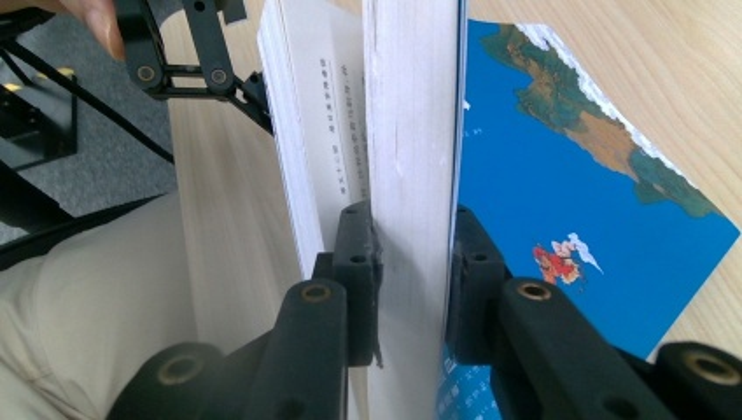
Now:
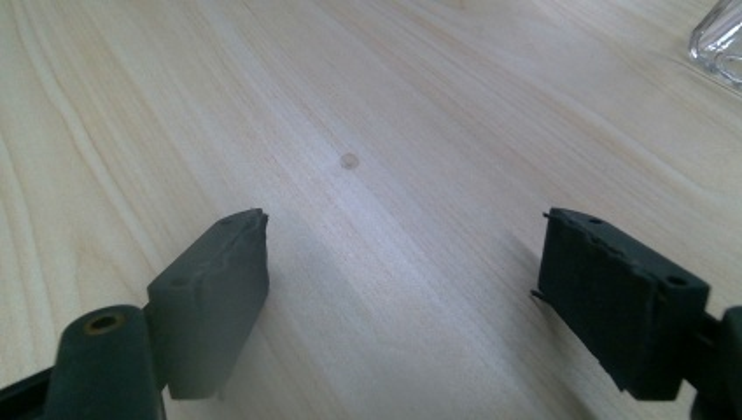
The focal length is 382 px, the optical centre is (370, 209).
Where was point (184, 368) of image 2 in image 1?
on the gripper
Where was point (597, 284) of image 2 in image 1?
on the gripper
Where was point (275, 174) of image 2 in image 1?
out of view
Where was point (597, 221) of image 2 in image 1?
on the gripper
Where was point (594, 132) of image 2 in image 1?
out of view
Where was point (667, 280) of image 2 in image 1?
on the gripper
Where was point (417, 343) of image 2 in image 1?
out of view
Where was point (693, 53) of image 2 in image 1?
out of view
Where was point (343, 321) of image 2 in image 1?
out of view
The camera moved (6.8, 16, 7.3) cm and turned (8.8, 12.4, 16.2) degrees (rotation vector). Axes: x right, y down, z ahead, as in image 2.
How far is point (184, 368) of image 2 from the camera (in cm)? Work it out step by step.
Match in image 1: it moves with the camera, so can't triangulate
Depth by eye ≈ 6.2 cm
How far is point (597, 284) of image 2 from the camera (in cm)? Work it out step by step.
Match in image 1: it moves with the camera, so can't triangulate
Depth by eye ≈ 6.9 cm
